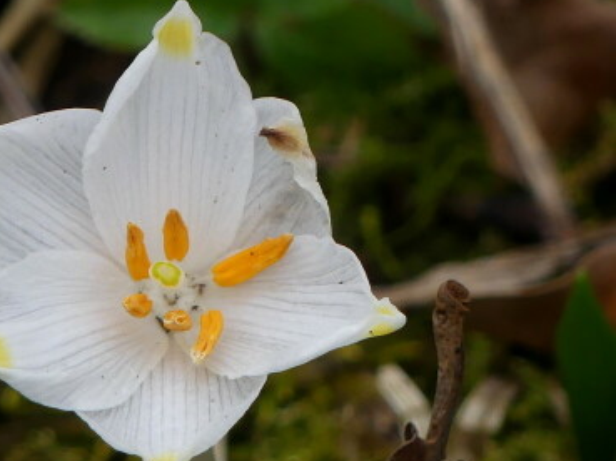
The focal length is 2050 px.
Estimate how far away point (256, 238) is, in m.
0.176
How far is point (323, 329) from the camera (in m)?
0.165
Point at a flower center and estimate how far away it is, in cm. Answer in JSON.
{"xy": [189, 288], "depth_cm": 17.5}
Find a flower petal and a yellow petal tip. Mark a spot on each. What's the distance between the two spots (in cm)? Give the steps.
Flower petal: at (174, 144), depth ≈ 17.3 cm
Yellow petal tip: at (179, 30), depth ≈ 16.8 cm
Offset across the image ≈ 0.9 cm
Depth offset = 17.3 − 16.8 = 0.5 cm
Distance = √(offset across the image² + depth offset²) = √(0.9² + 0.5²) = 1.0 cm
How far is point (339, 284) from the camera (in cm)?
16.7
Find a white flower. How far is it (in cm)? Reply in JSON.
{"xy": [161, 251], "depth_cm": 17.5}
